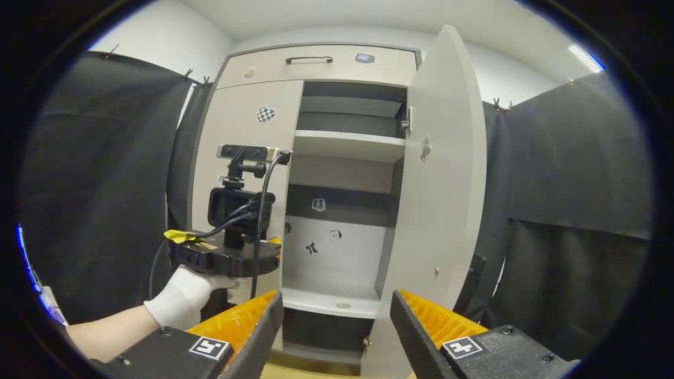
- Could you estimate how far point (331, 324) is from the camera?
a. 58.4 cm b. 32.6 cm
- a.
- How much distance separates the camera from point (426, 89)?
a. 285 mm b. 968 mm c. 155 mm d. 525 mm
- a.
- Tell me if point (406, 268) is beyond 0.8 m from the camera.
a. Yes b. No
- b.
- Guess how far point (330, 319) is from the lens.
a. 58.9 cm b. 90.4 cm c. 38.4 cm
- a.
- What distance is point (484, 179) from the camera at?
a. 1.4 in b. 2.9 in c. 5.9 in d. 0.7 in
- c.
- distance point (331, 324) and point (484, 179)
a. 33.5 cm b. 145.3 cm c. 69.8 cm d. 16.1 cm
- c.
